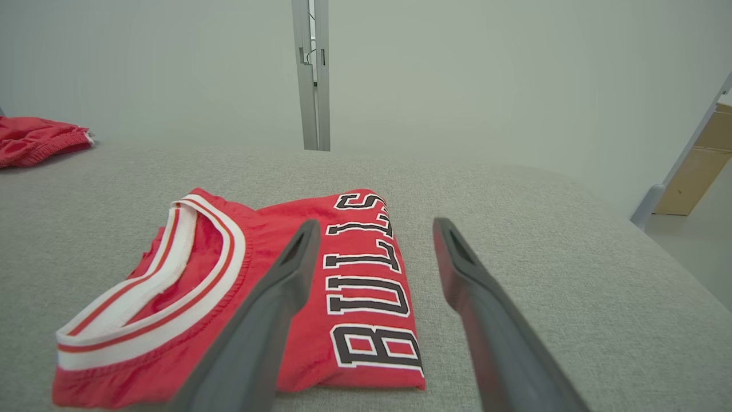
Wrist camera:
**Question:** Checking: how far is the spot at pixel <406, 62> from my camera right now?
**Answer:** 26.4 in

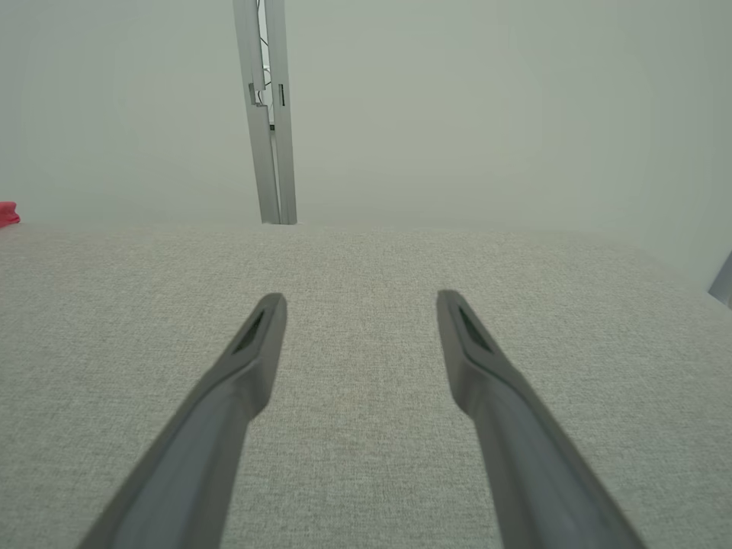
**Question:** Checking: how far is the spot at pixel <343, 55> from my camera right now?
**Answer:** 24.7 in

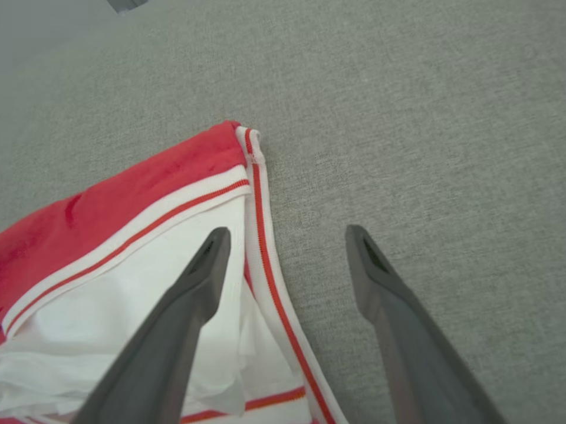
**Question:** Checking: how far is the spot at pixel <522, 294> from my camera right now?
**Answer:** 4.7 in

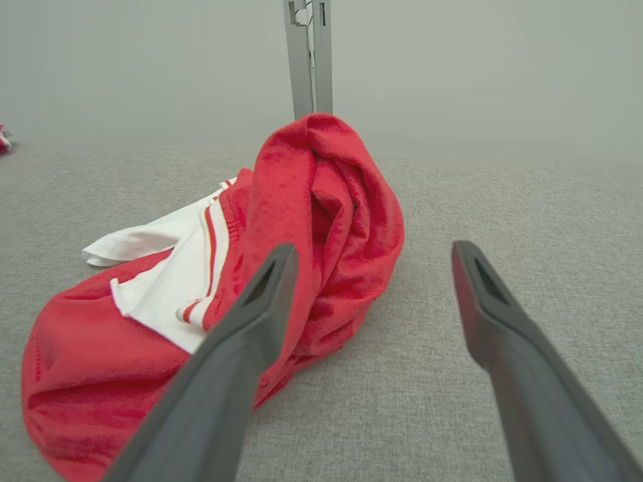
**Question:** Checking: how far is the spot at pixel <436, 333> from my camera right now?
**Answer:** 8.8 in

